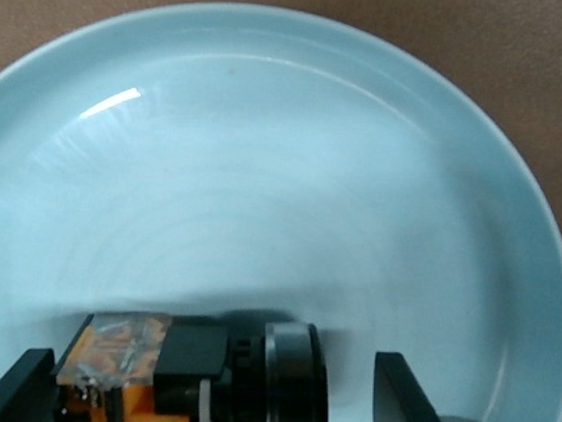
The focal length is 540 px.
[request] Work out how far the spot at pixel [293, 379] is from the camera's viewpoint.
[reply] 13.8 centimeters
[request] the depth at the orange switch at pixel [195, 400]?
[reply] 13.1 centimeters
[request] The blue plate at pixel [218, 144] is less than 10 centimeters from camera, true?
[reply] no
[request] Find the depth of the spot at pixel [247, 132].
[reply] 14.3 centimeters
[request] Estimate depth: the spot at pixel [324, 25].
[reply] 12.4 centimeters
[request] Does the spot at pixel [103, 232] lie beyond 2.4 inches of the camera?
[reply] yes
